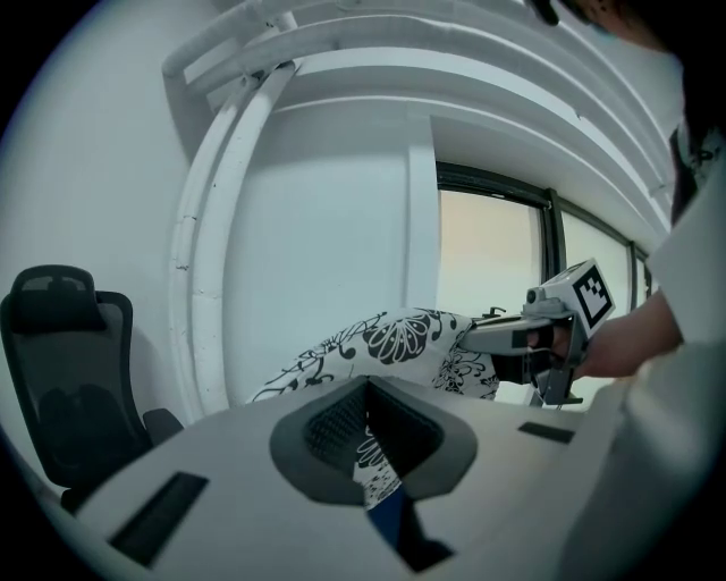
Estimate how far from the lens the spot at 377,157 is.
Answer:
About 544 millimeters.
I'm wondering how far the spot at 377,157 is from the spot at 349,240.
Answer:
About 344 millimeters.
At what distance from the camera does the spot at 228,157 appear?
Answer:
About 354 millimeters.
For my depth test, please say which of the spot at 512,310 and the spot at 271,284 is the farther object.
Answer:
The spot at 512,310.
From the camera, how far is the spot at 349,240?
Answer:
About 557 millimeters.
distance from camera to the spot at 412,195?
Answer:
About 519 millimeters.
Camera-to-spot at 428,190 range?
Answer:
About 513 millimeters.
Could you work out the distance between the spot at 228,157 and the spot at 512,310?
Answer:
About 1446 millimeters.
